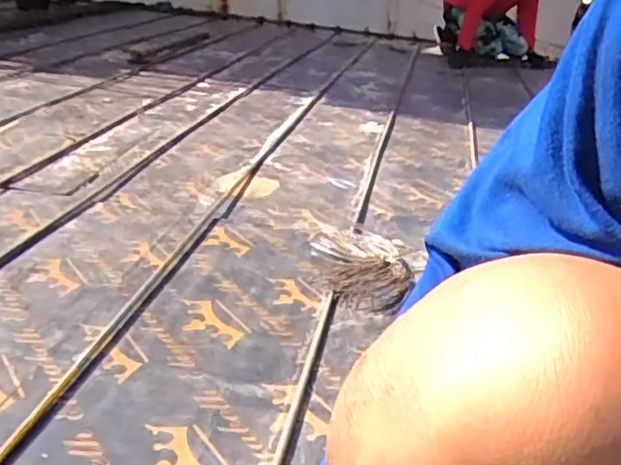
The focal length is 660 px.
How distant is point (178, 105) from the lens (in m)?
2.408

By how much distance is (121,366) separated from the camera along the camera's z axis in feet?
3.213

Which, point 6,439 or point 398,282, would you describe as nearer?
point 6,439

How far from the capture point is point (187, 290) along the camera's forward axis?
3.896 ft

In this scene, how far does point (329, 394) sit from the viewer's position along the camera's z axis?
95.3 cm

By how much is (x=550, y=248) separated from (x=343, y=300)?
3.102ft

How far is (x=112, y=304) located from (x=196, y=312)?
14.8 cm

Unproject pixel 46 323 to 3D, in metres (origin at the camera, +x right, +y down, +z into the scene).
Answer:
(-0.424, 0.146, 1.058)

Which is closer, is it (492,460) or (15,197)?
(492,460)

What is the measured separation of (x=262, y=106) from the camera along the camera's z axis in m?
2.558

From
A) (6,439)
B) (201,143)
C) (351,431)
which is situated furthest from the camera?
(201,143)

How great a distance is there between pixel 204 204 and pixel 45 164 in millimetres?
489

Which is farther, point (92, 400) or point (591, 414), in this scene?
point (92, 400)

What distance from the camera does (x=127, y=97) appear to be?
2.509m

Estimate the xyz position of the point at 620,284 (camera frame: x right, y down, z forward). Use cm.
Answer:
(10.7, 1.8, 22.7)

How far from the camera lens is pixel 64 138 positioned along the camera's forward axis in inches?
76.83

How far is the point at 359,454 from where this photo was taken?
237 millimetres

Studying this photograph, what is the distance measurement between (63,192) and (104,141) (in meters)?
0.425

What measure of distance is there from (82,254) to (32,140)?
755mm

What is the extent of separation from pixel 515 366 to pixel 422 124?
7.606 ft

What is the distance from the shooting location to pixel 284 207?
1.609 m

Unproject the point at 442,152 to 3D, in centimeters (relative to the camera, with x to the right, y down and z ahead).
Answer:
(42.9, -26.2, 214.3)

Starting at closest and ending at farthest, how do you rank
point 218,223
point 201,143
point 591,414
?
point 591,414 → point 218,223 → point 201,143
